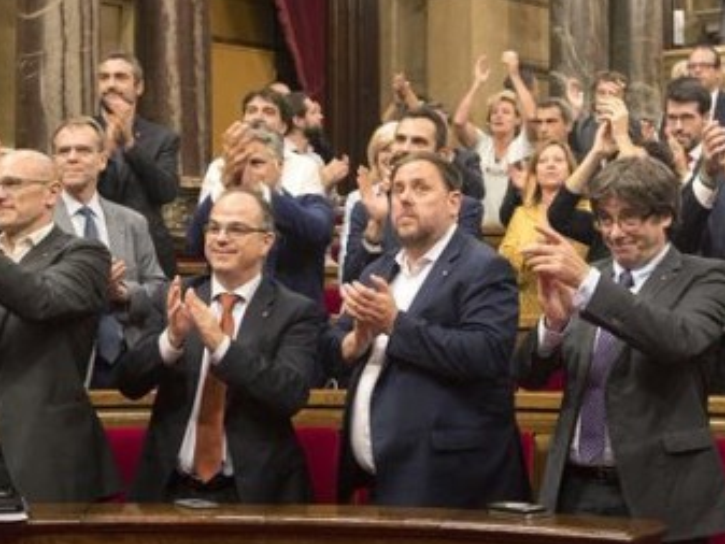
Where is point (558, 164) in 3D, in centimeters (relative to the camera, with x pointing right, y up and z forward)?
(61, 34, 530)

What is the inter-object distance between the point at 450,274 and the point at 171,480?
0.70 metres

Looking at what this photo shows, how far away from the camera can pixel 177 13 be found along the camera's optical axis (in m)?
7.25

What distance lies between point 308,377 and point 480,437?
37cm

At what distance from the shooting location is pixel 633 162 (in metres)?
3.10

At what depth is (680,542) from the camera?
9.90 feet

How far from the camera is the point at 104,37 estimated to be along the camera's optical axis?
353 inches

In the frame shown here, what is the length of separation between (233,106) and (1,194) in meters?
6.82

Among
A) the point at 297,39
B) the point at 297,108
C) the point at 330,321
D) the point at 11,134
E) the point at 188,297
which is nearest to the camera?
the point at 188,297

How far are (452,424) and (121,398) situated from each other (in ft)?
3.57

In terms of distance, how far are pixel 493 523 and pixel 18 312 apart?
1.16 m

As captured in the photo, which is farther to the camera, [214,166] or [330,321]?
[214,166]

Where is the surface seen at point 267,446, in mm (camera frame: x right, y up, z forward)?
(-188, -347, 3374)

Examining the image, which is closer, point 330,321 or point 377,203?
point 330,321

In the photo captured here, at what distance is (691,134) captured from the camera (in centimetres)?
509

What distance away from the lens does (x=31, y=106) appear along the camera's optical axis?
6533 mm

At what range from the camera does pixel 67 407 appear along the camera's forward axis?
11.1 feet

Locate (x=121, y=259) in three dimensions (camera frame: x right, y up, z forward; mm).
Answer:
(-607, 32, 4288)

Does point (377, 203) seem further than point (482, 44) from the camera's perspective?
No

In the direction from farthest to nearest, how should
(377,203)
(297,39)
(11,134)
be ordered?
(297,39) > (11,134) > (377,203)

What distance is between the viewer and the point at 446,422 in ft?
10.8

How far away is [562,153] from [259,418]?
7.27 feet

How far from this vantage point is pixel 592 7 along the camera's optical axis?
10.0m
